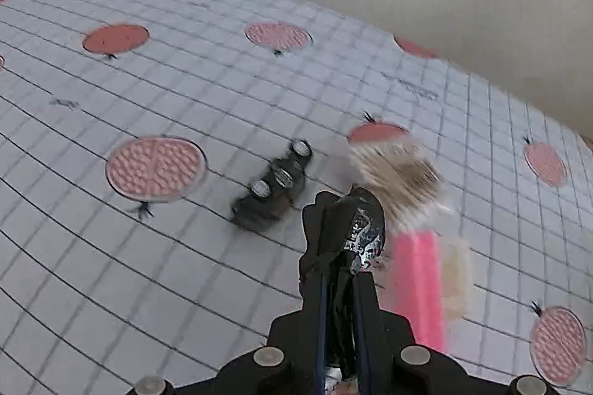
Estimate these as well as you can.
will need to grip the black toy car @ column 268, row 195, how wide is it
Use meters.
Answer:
Probably around 0.025m.
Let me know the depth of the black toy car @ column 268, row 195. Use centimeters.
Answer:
Estimated at 21.4cm.
